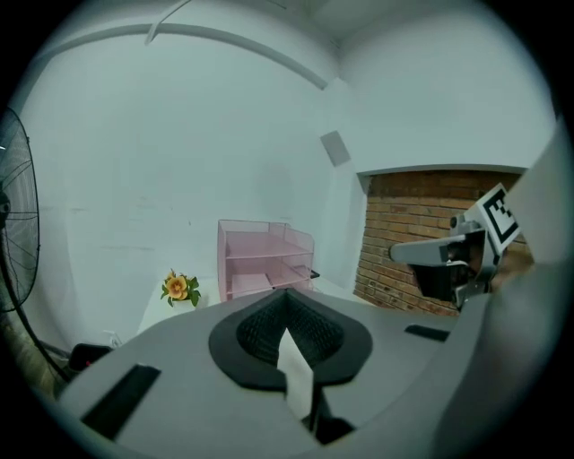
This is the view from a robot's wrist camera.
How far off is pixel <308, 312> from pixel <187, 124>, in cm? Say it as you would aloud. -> Seventy-two centimetres
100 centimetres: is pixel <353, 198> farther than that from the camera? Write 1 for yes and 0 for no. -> 0
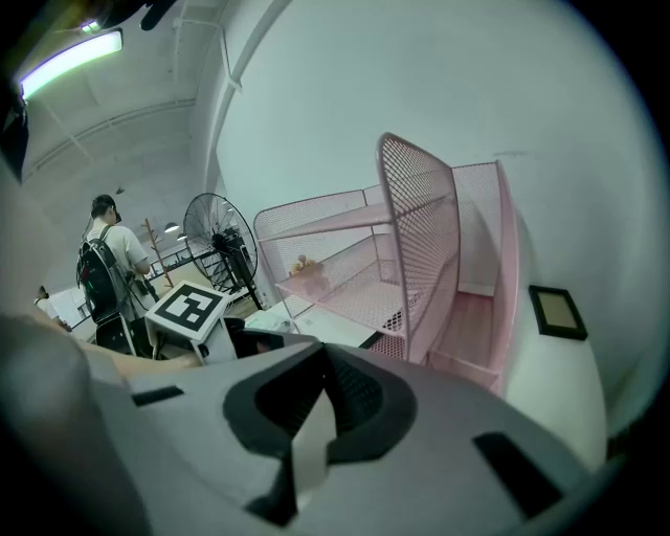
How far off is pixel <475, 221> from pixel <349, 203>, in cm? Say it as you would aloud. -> Twenty-nine centimetres
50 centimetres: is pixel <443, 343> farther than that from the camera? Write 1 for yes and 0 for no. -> 0
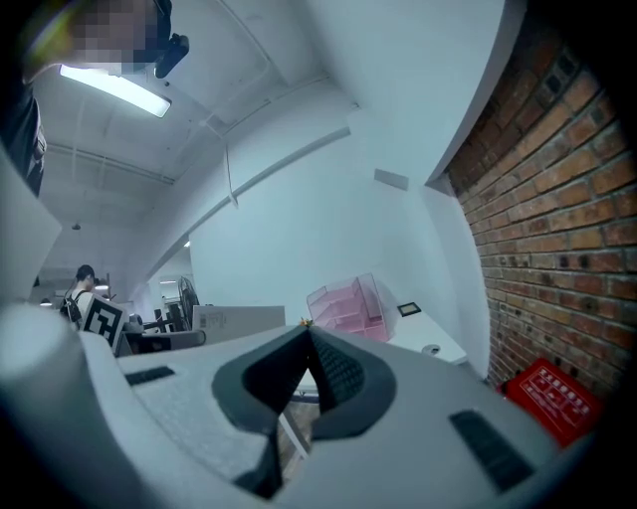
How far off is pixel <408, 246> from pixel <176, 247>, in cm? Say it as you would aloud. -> Two hundred ninety-one centimetres
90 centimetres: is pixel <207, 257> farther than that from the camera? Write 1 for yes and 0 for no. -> 1
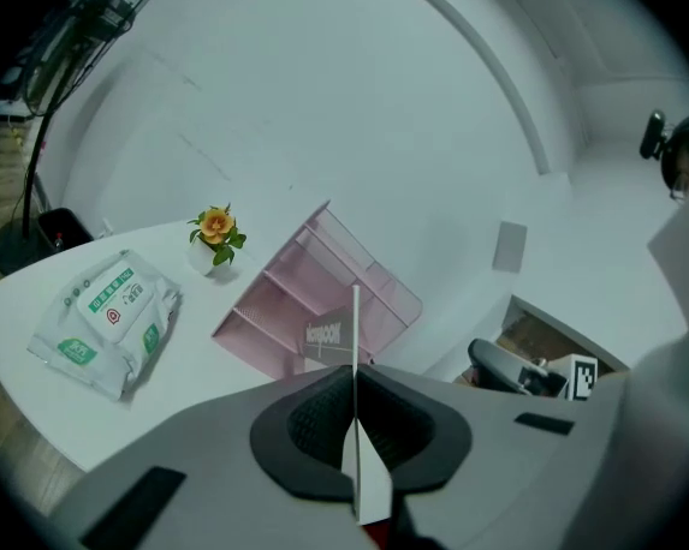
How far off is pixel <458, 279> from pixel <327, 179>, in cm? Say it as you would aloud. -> Sixty-six centimetres
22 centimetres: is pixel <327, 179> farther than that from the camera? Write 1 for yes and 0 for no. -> 1
